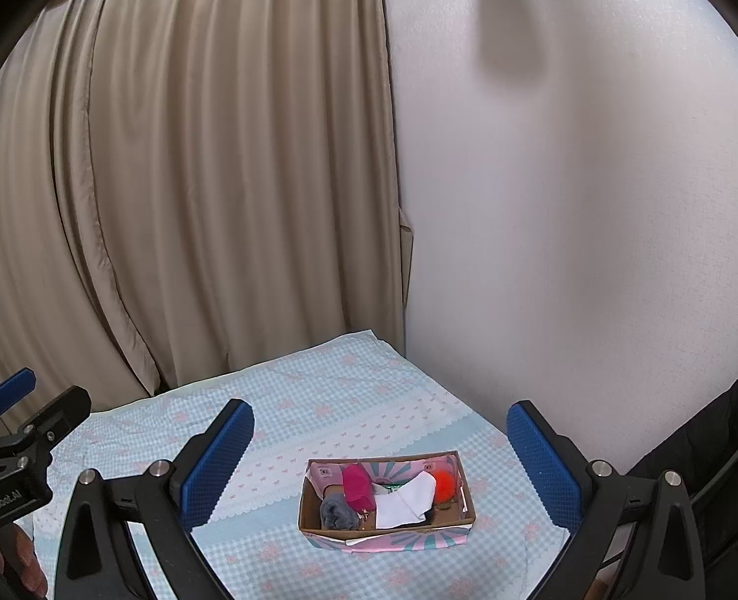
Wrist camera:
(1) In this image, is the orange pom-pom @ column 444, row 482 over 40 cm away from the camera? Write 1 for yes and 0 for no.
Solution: 1
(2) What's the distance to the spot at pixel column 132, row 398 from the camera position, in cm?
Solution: 81.1 cm
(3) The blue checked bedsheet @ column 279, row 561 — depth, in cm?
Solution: 40.2 cm
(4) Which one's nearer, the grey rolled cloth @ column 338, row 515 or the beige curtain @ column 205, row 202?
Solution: the grey rolled cloth
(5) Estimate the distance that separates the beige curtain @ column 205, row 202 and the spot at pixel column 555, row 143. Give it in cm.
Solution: 97.3 cm
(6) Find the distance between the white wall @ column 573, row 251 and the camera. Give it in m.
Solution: 0.550 m
